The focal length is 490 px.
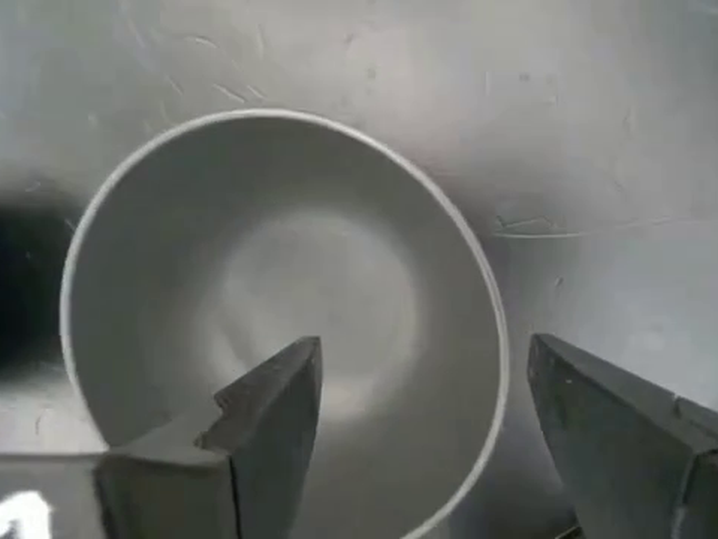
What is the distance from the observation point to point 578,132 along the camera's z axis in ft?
0.63

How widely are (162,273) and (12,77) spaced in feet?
0.47

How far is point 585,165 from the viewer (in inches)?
7.56

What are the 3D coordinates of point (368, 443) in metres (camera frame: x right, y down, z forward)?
(0.004, 0.076, 0.209)

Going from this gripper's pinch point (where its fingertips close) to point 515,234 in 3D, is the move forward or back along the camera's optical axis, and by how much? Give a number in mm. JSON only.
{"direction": "forward", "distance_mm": 94}

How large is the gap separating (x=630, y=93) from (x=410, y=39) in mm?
90

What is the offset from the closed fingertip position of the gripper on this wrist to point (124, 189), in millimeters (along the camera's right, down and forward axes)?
(-89, -44, 47)

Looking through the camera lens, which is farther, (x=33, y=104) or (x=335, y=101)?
(x=33, y=104)

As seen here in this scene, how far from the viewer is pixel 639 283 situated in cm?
19.4

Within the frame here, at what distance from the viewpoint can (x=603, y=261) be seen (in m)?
0.20

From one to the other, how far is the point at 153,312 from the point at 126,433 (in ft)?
0.15

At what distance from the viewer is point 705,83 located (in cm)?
17.8

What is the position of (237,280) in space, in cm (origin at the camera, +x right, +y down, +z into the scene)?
(-5.7, 0.5, 22.9)

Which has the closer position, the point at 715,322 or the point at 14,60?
the point at 715,322

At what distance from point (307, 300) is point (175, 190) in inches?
3.23

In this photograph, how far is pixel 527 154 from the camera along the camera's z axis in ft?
0.64

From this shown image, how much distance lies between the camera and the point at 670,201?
7.36 inches

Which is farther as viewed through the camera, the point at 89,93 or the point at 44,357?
the point at 44,357

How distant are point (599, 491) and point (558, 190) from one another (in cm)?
14.4

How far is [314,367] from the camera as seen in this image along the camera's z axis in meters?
0.10

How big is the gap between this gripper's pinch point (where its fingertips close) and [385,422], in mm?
114

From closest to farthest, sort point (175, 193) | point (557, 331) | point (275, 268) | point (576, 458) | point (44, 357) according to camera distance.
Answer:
point (576, 458), point (175, 193), point (557, 331), point (275, 268), point (44, 357)

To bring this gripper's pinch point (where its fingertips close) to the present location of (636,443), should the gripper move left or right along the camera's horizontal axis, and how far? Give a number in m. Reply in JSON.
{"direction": "right", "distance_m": 0.025}

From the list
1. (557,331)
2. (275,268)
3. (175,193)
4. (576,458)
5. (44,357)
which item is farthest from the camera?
(44,357)

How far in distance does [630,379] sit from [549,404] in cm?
1.8

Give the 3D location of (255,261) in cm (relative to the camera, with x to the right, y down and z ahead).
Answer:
(-4.9, -0.4, 22.9)

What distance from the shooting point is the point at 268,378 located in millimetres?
82
